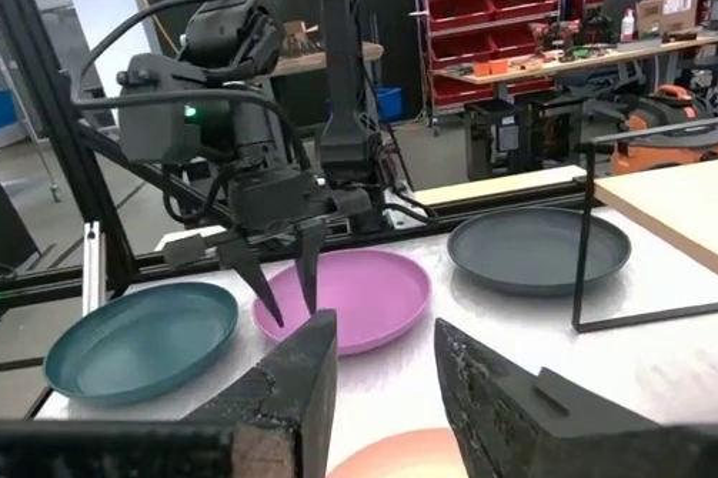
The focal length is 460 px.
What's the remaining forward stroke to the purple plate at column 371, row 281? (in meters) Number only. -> 0.402
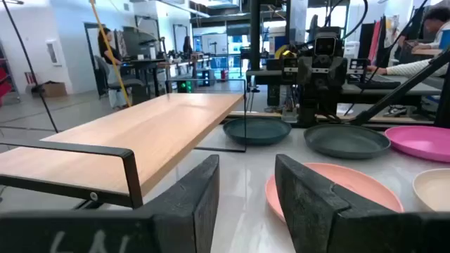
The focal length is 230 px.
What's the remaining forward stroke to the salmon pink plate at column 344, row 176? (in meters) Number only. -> 0.256
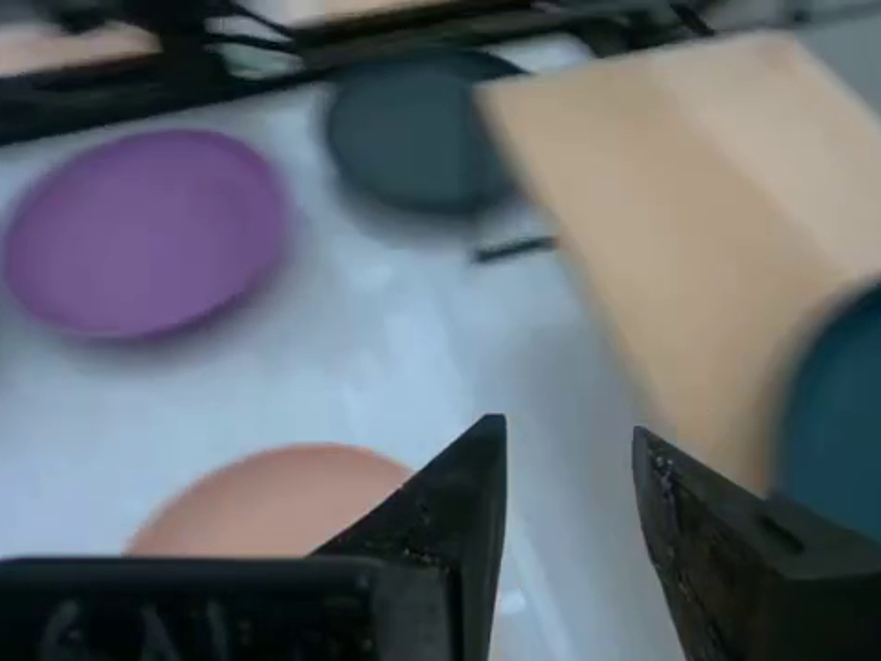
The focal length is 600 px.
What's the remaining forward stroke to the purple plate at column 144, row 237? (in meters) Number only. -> 0.332
